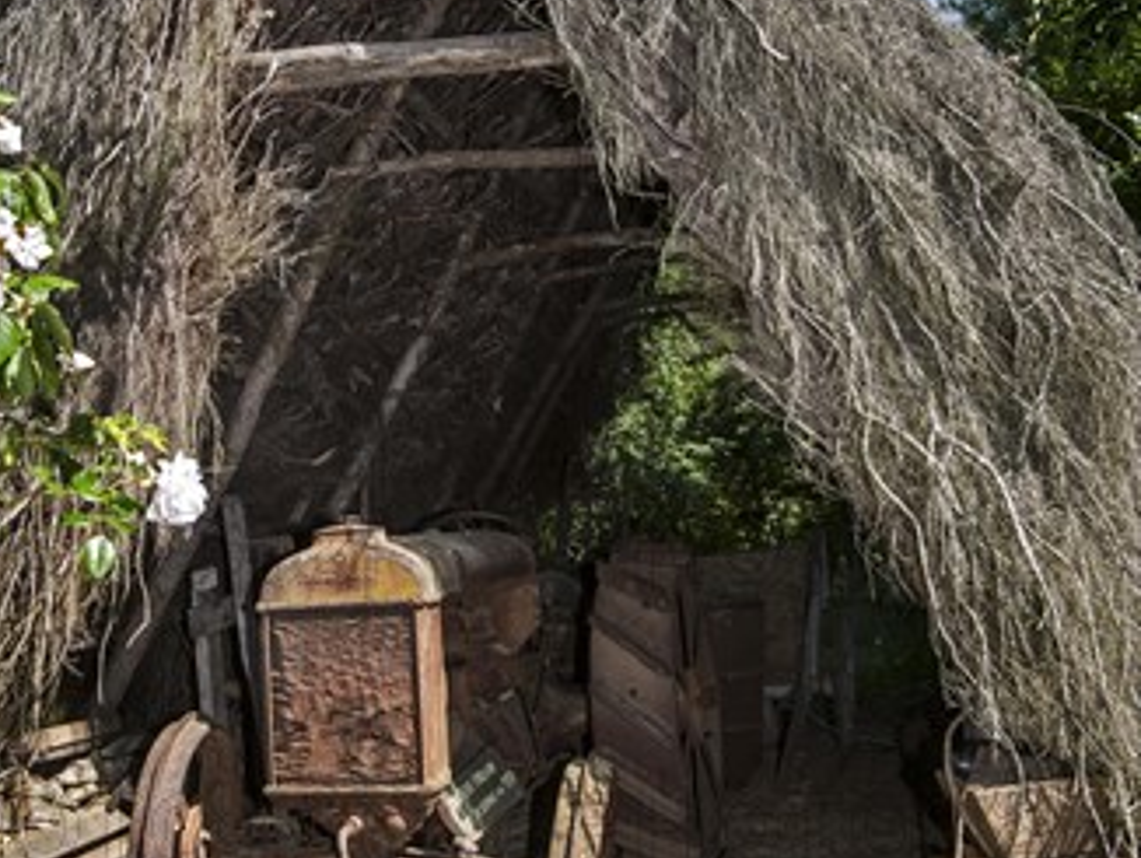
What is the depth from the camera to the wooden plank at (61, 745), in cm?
612.5
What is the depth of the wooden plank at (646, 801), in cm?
724.8
